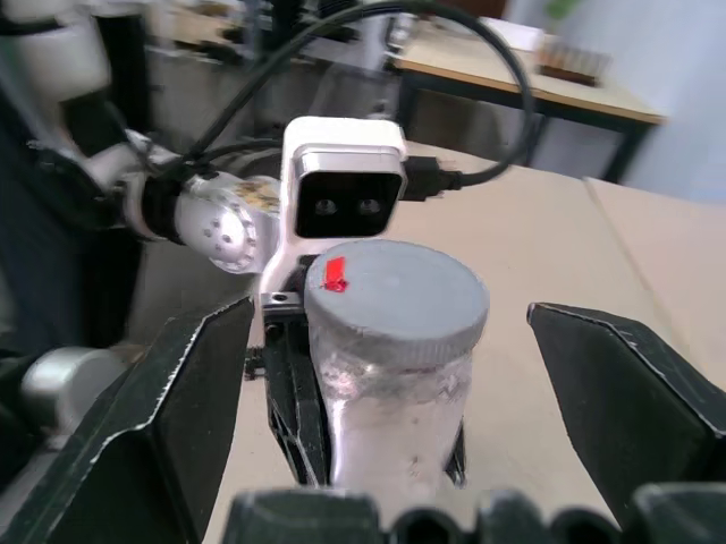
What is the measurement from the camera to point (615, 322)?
3.01 inches

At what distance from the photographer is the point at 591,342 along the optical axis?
0.261 ft

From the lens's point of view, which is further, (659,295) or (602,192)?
(602,192)

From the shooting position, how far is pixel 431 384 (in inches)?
4.25

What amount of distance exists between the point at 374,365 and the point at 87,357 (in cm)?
37.1

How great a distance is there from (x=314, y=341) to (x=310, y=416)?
0.03 meters

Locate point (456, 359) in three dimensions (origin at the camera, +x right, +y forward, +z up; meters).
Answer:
(0.023, 0.106, -0.021)

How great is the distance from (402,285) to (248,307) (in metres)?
0.04

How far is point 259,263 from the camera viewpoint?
0.936ft

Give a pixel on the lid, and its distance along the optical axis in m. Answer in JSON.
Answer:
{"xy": [399, 297], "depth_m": 0.109}

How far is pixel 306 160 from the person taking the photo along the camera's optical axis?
6.38 inches

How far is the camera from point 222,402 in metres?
0.08

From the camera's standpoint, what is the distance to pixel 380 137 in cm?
17.0

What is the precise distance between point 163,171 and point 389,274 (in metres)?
0.24

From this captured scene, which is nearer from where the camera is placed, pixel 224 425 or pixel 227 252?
pixel 224 425

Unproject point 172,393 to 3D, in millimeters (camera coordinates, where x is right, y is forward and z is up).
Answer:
(-26, 62, -17)

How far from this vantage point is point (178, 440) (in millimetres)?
62
